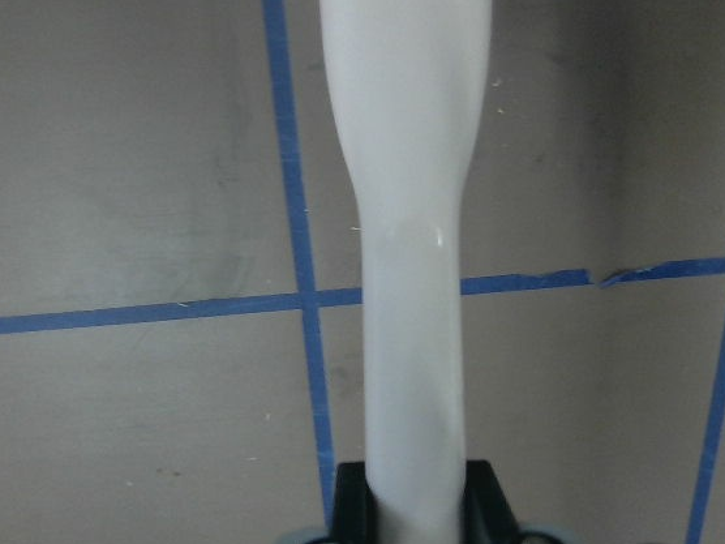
- point (356, 166) distance to camera: 0.159 metres.
- point (72, 262) camera distance: 0.320 metres.
- distance point (76, 201) to point (356, 166): 0.207 metres.
- point (580, 471) vs point (76, 201) depth delta: 0.069 metres.
- farthest of point (713, 292) and point (391, 321): Point (713, 292).
- point (530, 136) z distance from camera: 0.300 metres.
